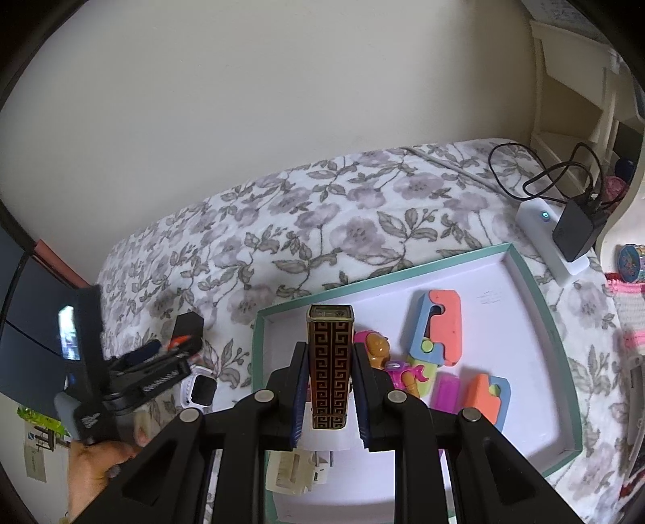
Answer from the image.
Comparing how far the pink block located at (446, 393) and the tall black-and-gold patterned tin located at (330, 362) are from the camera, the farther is the pink block.
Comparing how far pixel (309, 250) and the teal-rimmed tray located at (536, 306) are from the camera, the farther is pixel (309, 250).
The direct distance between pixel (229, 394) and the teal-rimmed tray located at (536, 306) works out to 348 millimetres.
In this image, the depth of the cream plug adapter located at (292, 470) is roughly 172 millimetres.
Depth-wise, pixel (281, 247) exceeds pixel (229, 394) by 91 millimetres.
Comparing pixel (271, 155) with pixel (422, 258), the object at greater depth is pixel (271, 155).
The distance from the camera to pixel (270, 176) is 469 millimetres.
